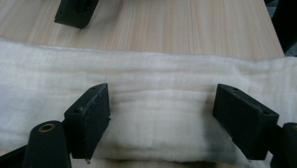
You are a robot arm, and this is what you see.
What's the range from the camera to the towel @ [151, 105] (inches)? 4.4 in.
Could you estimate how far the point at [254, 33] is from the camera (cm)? 14.2 cm.
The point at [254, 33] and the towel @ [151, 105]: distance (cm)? 12.1 cm.
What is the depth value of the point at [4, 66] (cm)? 12.4 cm.
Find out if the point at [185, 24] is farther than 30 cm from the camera No.
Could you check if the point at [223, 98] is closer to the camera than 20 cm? Yes.
